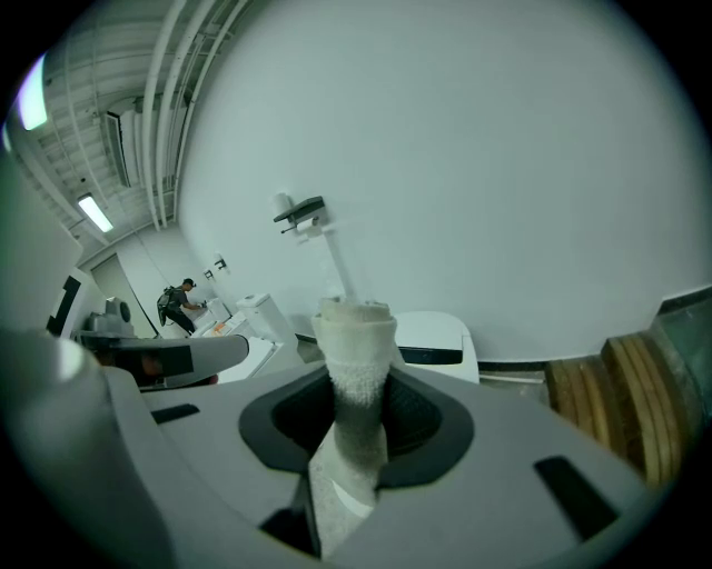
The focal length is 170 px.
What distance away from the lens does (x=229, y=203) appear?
1138mm

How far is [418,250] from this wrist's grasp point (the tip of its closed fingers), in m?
0.60

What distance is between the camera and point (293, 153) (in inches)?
26.20

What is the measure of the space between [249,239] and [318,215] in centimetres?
81.5

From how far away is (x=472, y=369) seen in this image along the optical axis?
0.38 metres

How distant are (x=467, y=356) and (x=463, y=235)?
0.39 m

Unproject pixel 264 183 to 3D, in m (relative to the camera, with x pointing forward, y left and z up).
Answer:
(0.849, 0.545, 0.580)

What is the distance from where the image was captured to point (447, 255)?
578mm

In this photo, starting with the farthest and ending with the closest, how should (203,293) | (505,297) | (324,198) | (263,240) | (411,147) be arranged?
(203,293)
(263,240)
(324,198)
(505,297)
(411,147)

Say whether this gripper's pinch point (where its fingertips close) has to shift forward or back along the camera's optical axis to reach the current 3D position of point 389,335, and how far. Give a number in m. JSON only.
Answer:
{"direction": "back", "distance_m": 0.019}

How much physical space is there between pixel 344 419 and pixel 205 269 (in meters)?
3.87

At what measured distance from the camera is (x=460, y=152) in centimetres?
39.4

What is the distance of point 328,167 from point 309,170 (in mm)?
109

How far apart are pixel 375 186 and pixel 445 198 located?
0.842 ft

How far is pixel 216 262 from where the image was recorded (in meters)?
1.84

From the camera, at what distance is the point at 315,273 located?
100.6 cm

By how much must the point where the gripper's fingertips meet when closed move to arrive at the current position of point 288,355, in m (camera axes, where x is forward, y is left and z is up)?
(0.952, 0.455, -0.453)

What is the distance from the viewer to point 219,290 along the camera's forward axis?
265.9 cm

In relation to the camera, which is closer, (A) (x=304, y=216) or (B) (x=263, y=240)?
(A) (x=304, y=216)

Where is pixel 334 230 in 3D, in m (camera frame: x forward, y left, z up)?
(0.781, 0.104, 0.242)

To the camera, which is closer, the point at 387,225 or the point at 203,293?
the point at 387,225

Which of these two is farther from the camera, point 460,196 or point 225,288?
point 225,288

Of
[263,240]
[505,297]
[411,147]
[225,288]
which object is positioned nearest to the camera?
[411,147]

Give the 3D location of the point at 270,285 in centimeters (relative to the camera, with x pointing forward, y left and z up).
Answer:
(138.8, 74.7, -3.2)

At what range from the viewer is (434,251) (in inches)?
23.56

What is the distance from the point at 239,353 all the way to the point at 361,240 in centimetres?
66.5

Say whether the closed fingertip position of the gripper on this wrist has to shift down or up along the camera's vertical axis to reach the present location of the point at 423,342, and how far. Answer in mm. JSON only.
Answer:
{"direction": "down", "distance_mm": 145}
